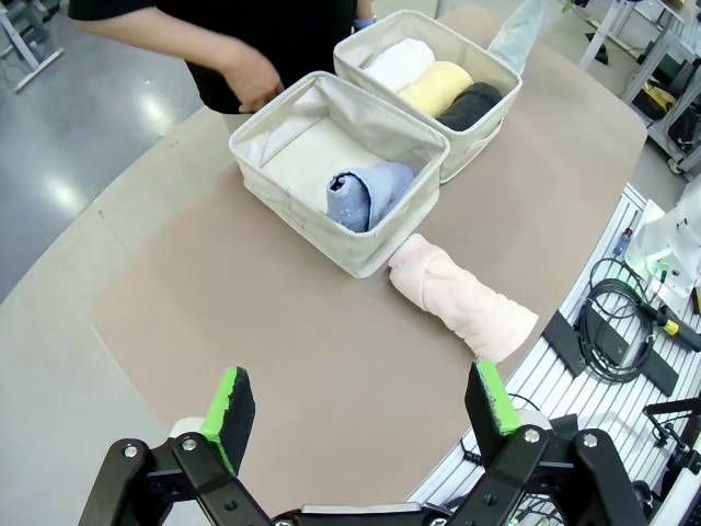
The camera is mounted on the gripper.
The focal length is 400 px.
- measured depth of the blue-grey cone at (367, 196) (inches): 20
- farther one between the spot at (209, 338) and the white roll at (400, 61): white roll at (400, 61)
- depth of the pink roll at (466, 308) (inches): 21
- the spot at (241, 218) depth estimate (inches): 26
